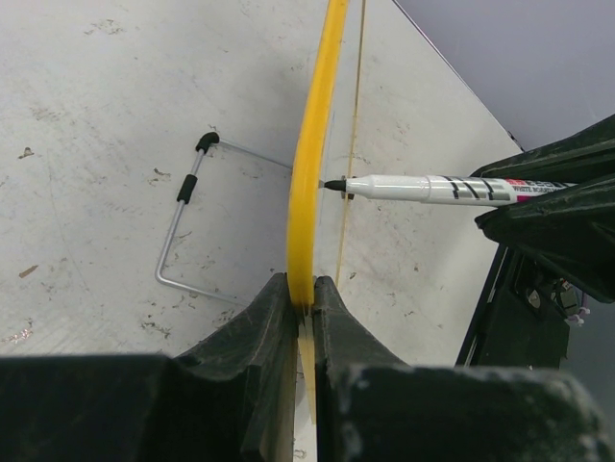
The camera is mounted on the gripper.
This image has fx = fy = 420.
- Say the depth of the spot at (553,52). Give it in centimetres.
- 71.1 cm
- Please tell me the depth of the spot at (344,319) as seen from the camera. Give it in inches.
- 3.9 in
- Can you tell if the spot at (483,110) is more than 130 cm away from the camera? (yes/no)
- no
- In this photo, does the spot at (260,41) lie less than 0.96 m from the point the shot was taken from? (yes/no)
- yes
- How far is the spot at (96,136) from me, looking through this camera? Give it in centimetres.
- 34.4 cm
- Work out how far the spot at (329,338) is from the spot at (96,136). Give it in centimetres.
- 32.7 cm
